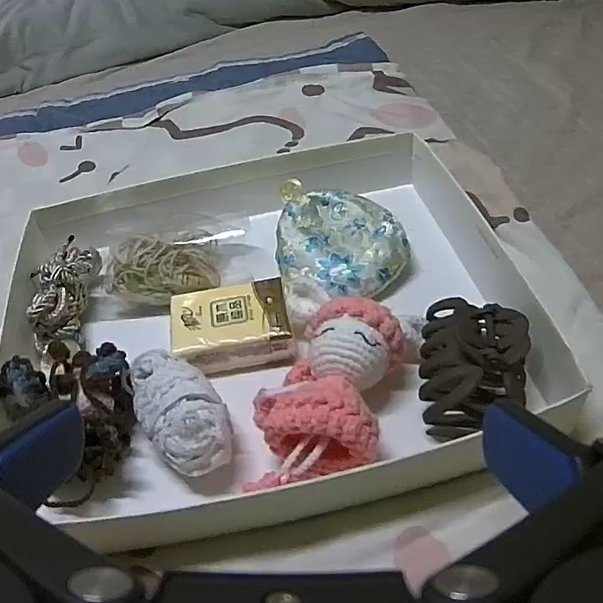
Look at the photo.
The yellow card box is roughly 7.3 cm across.
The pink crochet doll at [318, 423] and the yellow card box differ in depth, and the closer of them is the pink crochet doll.
